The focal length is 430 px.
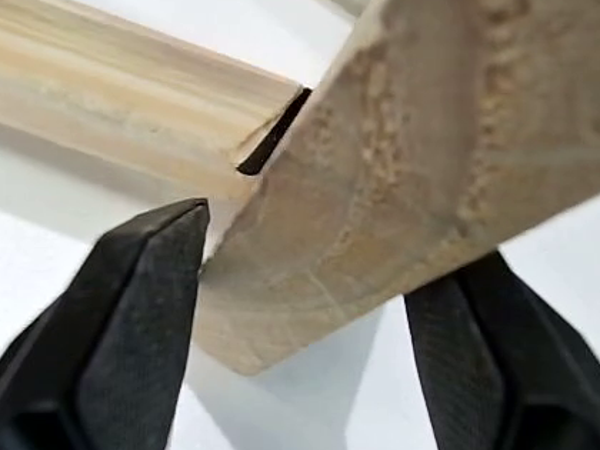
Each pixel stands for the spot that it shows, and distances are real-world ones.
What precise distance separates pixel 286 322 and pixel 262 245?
0.068 feet

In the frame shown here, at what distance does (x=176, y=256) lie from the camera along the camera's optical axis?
79 mm

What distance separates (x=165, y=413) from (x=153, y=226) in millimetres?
31

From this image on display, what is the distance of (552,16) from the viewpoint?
4.4cm

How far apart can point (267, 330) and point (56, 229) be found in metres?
0.069

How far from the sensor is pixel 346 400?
0.129m

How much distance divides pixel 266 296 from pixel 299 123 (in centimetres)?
4.1

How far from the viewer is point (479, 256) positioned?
61 mm

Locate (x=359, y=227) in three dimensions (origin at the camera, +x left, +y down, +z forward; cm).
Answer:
(-0.9, 0.0, 6.6)

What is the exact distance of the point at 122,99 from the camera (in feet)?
0.345

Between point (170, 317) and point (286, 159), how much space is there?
3.4 centimetres

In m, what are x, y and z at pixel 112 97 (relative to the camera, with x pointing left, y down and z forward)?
(0.045, -0.030, 0.105)

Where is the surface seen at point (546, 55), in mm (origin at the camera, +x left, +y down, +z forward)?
(-28, -19, 46)

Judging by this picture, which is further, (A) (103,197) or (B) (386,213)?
(A) (103,197)

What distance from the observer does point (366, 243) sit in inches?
2.63

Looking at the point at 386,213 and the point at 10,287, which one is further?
the point at 10,287

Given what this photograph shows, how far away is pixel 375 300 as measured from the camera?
76 millimetres

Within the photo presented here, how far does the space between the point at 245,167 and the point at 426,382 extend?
61 millimetres

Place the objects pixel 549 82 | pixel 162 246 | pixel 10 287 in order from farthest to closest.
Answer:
1. pixel 10 287
2. pixel 162 246
3. pixel 549 82

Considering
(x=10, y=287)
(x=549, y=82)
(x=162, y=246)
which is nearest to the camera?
(x=549, y=82)

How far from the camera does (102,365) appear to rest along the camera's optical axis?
2.30 inches

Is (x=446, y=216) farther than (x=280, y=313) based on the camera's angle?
No

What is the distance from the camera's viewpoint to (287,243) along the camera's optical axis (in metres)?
0.078
